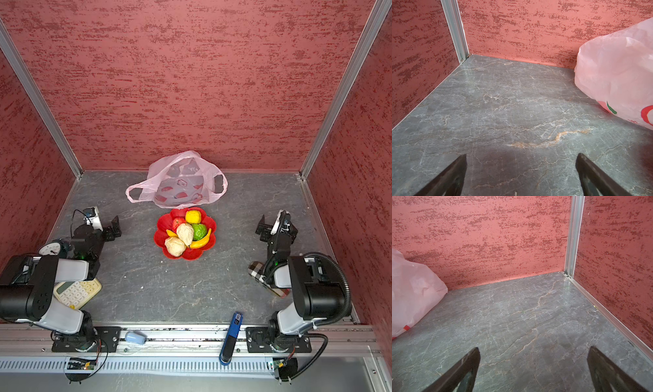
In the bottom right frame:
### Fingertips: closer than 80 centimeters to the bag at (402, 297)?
yep

